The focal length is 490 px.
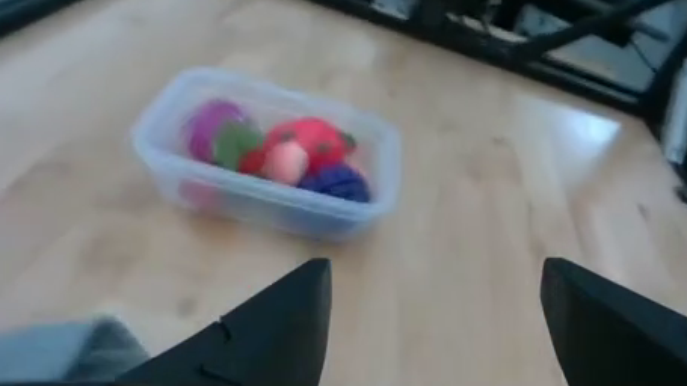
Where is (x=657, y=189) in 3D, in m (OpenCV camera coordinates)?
(0.375, -0.005, 0.544)

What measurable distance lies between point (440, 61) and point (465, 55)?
0.07m

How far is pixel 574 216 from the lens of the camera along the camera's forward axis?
45.8cm

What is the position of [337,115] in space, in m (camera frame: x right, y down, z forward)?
(-0.004, -0.062, 0.396)

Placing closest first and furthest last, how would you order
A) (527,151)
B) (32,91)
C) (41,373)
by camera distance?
1. (41,373)
2. (32,91)
3. (527,151)

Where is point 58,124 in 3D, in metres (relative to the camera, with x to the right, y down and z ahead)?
(-0.209, -0.051, 0.385)

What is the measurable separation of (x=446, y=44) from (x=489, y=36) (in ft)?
0.28

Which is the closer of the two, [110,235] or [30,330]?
[30,330]

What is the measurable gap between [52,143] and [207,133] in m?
0.11

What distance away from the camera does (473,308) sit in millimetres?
341

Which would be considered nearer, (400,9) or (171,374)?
(171,374)

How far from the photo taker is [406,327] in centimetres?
31.6

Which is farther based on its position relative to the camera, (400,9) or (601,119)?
(400,9)

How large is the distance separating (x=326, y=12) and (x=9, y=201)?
18.86 inches

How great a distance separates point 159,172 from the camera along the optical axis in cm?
31.3

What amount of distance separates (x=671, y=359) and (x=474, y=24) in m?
0.77

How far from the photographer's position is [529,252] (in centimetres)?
40.2

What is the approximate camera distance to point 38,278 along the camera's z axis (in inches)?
11.33

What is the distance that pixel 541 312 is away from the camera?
35.2 cm

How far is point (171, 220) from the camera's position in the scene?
0.34 m

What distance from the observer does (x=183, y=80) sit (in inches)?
14.71

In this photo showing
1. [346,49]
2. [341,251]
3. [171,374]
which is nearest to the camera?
[171,374]

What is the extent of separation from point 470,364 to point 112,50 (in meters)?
0.42
